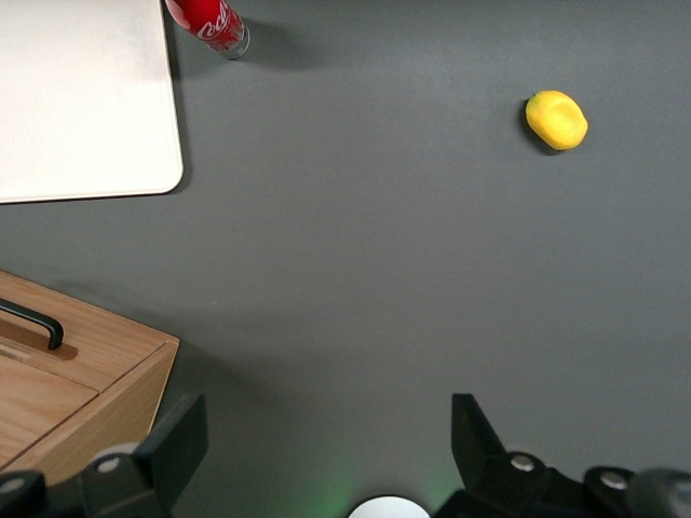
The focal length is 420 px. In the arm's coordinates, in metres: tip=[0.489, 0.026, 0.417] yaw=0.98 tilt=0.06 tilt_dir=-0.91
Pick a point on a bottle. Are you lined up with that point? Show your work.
Bottle: pixel (209, 21)
Where the gripper would land: (350, 242)
Error right in the image ≈ -0.134 m
Error up in the image ≈ 0.247 m
Image right, in the arm's axes = (cos(yaw), sin(yaw)) = (cos(0.98), sin(0.98)) = (0.557, 0.830)
Image up, in the arm's axes = (-sin(yaw), cos(yaw)) = (-0.830, 0.557)
Move = error right * image right + error up * image up = -0.134 * (0.557, 0.830) + 0.247 * (-0.830, 0.557) = (-0.280, 0.026) m
Goal = tip + move = (0.489, 0.026) + (-0.280, 0.026) = (0.209, 0.052) m
Distance to move = sqrt((-0.280)^2 + 0.026^2) = 0.281 m
Lined up (within 0.02 m)? 0.281 >= 0.02, so no
